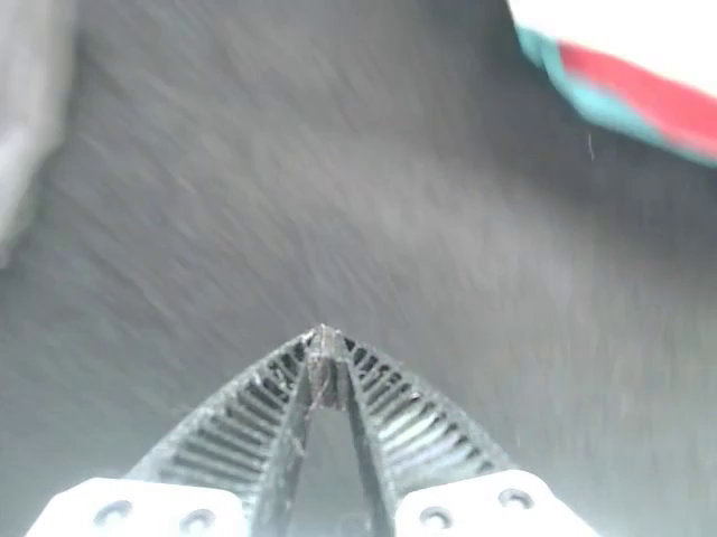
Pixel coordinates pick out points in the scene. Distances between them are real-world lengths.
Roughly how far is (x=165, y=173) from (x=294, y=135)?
0.170 feet

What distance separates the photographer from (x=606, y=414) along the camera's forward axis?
0.626 feet

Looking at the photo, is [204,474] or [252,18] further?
[252,18]

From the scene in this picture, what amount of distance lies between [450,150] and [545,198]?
4.3 centimetres

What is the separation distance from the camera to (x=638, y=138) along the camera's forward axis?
0.725 feet

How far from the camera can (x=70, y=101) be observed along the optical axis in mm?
196

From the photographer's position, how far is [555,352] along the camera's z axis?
0.195 metres

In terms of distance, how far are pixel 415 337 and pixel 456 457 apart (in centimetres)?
10.2

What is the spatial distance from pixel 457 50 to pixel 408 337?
0.124 meters

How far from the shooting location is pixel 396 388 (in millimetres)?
105

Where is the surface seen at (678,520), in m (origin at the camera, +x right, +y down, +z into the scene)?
(0.118, 0.095, 0.183)

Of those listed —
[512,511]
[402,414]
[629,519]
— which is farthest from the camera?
[629,519]

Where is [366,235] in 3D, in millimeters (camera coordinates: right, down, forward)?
(5, -10, 198)

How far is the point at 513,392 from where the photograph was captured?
0.617 ft

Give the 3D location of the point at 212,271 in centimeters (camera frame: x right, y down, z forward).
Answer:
(-5.3, 0.4, 19.0)

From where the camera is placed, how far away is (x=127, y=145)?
0.198 metres

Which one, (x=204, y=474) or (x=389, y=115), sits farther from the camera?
(x=389, y=115)

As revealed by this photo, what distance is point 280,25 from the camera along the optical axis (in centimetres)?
21.1

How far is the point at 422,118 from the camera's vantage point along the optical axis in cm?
20.8

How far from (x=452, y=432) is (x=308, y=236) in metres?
0.116

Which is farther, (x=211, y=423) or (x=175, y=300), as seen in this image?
(x=175, y=300)

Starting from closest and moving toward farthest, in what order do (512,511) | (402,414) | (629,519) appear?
1. (512,511)
2. (402,414)
3. (629,519)

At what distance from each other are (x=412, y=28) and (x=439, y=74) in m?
0.024
